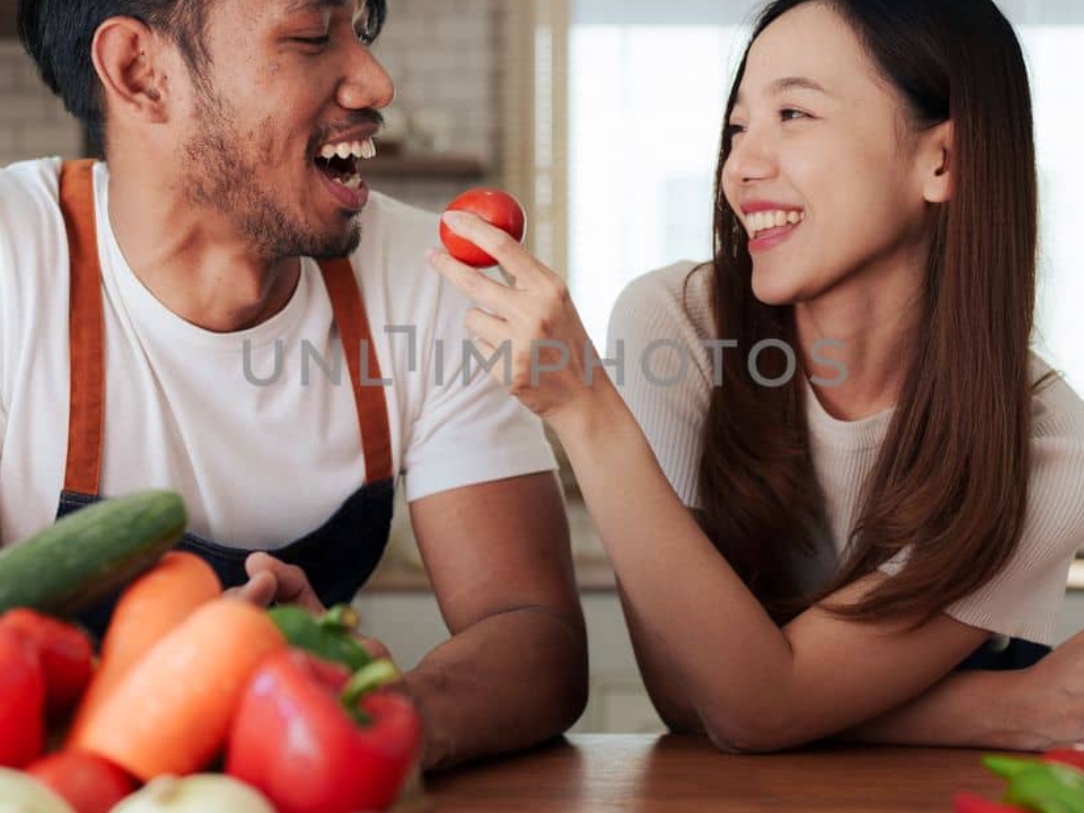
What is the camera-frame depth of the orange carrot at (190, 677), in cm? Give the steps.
Opposite edges: (100, 758), (265, 611)
Real span across the view ≈ 11.4 cm
Apparent span = √((265 − 100)² + (758 − 611)²) = 221 px
Focal length ≈ 1750 px
Depth = focal length × real span ÷ apparent span = 1750 × 11.4 ÷ 221 = 90.3 cm
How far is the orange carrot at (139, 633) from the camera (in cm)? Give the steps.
Opposite edges: (73, 725), (219, 580)
Real span across the view ≈ 11.6 cm
Apparent span = √((219 − 73)² + (725 − 580)²) = 206 px
Depth = focal length × real span ÷ apparent span = 1750 × 11.6 ÷ 206 = 98.5 cm
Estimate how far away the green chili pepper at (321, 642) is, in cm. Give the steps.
Opposite edges: (268, 610), (374, 655)
Real span across the view ≈ 6.6 cm
Apparent span = √((374 − 268)² + (655 − 610)²) = 115 px
Depth = focal length × real span ÷ apparent span = 1750 × 6.6 ÷ 115 = 100.4 cm
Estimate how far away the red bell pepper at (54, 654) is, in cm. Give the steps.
Opposite edges: (10, 609), (66, 719)
Real span across the view ≈ 6.8 cm
Apparent span = √((66 − 10)² + (719 − 609)²) = 123 px
Depth = focal length × real span ÷ apparent span = 1750 × 6.8 ÷ 123 = 96.7 cm
